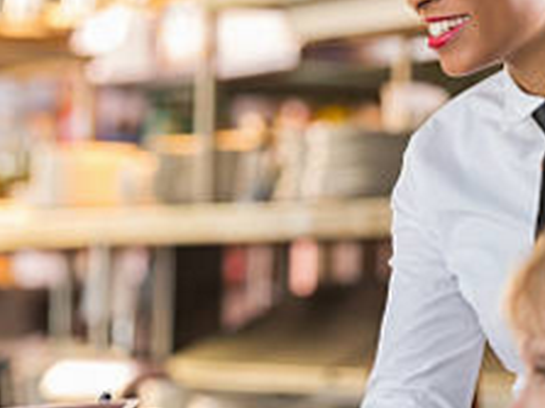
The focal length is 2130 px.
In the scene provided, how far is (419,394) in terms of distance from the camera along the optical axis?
2338 millimetres

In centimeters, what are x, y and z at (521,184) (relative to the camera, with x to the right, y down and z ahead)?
(26, -2, 224)

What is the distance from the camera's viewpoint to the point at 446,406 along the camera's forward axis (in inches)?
92.3

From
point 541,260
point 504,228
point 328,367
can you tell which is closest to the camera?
point 541,260

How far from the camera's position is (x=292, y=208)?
17.4 feet

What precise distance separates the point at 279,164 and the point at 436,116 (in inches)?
125

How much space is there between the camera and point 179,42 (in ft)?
21.0

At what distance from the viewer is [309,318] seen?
5637 millimetres

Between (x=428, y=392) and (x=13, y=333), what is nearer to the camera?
(x=428, y=392)

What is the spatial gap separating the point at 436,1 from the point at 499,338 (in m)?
0.36

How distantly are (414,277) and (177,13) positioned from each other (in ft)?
13.6

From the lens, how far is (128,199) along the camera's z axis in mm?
6070

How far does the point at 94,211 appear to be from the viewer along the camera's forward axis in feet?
20.1

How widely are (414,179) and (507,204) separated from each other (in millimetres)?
128

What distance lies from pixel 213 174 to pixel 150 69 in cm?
87

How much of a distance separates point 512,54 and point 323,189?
9.77ft

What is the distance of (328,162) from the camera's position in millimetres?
5177

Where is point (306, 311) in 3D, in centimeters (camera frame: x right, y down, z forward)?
(9, 29, 568)

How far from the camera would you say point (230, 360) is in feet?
18.3

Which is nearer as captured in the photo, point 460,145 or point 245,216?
point 460,145

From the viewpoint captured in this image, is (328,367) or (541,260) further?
(328,367)

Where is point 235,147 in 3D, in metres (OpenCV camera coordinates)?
(-0.10, -0.15, 5.85)

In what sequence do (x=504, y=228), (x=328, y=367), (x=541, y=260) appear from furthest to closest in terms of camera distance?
(x=328, y=367) → (x=504, y=228) → (x=541, y=260)
